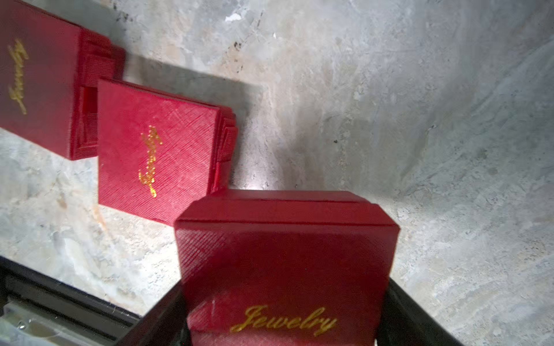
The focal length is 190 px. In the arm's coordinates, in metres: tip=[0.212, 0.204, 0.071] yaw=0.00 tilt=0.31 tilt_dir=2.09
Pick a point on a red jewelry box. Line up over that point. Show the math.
Red jewelry box: at (56, 58)
Going straight down, the gripper lands at: (295, 220)
Gap right in the picture ≈ -0.152 m
Gap up in the picture ≈ 0.109 m
Picture right, in the arm's axes = (cos(yaw), sin(yaw)) = (cos(0.00), sin(0.00)) = (1.000, 0.000)
Picture up, in the arm's axes = (-sin(yaw), cos(yaw)) = (0.000, 1.000)
Move = gap right × picture right + gap up × picture up = -0.152 × (1.000, 0.000) + 0.109 × (0.000, 1.000) = (-0.152, 0.109) m
Target = tip + move = (0.212, 0.204) + (-0.152, 0.109) = (0.060, 0.313) m
Distance to move = √((-0.152)² + 0.109²) = 0.187 m
Already lined up (within 0.02 m)? 0.187 ≥ 0.02, so no
